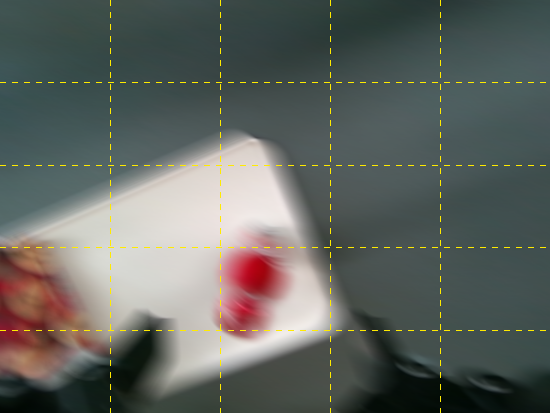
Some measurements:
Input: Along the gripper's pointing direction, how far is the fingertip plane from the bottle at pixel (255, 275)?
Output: 11.9 cm
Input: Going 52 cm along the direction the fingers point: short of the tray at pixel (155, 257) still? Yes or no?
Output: no
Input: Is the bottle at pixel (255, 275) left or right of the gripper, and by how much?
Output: left by 1.1 cm
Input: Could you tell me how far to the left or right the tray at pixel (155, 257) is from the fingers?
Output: left by 14.7 cm
